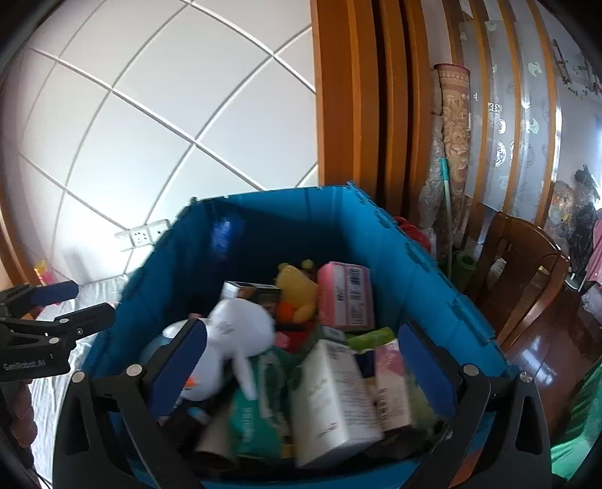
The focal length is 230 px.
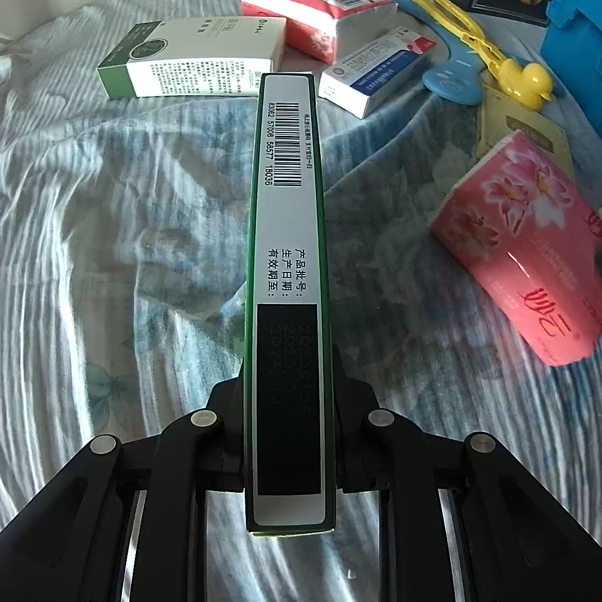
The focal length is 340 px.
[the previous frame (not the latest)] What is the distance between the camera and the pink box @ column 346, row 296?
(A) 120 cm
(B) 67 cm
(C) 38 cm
C
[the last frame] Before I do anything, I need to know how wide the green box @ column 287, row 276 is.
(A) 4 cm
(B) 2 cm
B
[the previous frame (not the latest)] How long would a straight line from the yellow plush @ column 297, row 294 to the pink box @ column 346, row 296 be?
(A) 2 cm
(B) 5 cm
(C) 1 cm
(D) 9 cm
D
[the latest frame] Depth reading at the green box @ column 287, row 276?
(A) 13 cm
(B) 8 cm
B
